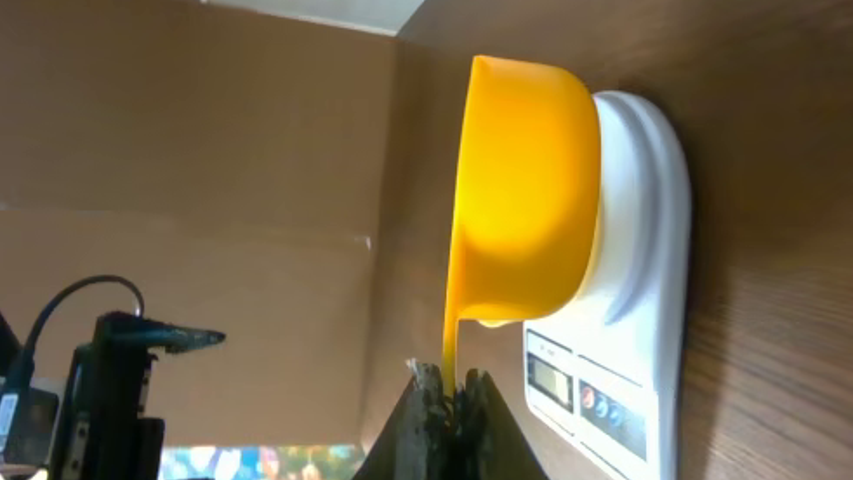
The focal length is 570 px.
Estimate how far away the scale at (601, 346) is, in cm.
33.4
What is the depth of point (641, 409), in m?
0.29
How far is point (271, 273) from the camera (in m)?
1.05
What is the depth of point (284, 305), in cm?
106.0
